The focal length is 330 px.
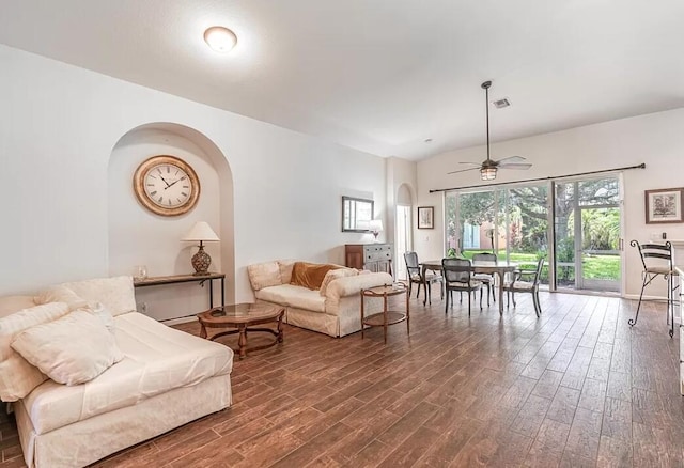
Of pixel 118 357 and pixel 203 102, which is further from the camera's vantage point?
pixel 203 102

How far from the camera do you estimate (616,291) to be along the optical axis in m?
6.20

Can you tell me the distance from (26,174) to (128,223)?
1.17 metres

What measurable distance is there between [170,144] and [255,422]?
3.96m

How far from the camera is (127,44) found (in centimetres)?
330

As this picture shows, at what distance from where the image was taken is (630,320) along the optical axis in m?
4.40

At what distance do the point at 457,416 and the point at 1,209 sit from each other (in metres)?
4.35

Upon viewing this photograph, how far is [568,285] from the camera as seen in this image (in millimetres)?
6668

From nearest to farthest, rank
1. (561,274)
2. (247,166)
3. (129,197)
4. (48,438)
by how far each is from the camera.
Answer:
(48,438) → (129,197) → (247,166) → (561,274)

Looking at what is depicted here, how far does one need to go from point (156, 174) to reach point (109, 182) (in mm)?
561

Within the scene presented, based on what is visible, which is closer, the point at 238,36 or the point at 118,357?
the point at 118,357

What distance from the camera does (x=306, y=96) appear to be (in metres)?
4.69

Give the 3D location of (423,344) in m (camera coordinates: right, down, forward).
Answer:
(0.91, 1.23, 3.62)

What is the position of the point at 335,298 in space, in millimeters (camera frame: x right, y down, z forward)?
(-82, 767, 3869)

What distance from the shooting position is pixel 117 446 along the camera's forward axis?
1.85 m

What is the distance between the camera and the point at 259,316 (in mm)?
3275

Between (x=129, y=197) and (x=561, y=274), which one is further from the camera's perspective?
(x=561, y=274)

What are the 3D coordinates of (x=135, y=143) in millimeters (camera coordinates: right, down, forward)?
(-2697, -1178, 4254)

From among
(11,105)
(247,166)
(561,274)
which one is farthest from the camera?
(561,274)

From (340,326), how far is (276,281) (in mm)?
1630

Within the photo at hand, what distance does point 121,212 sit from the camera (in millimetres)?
4168

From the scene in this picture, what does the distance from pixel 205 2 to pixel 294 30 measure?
86 centimetres

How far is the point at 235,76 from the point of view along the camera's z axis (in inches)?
158
